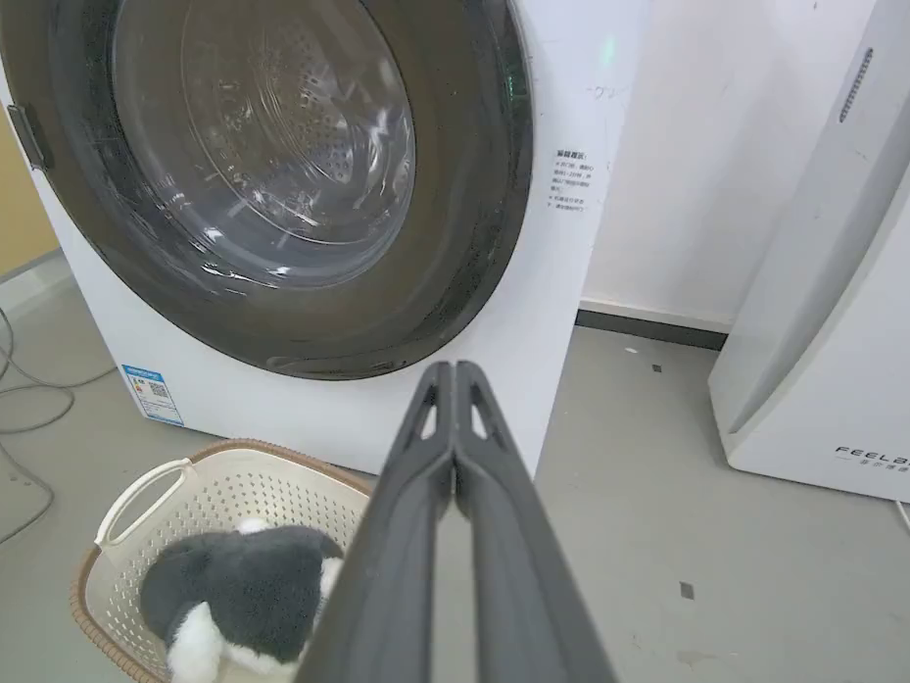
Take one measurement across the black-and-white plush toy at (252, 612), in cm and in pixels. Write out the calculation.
Physical span: about 15.3 cm
Edge pixels: (223, 532), (275, 673)
Span in pixels = sqrt((275 - 223)^2 + (673 - 532)^2) = 150 px
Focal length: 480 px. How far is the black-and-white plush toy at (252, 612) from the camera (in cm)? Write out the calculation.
Distance = focal length * physical span / span in pixels = 480 * 15.3 / 150 = 49.0 cm
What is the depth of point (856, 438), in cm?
62.7
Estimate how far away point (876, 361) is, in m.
0.55
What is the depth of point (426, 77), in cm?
34.6
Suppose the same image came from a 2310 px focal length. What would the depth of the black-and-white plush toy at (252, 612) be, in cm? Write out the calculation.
Distance = focal length * physical span / span in pixels = 2310 * 15.3 / 150 = 235.6 cm
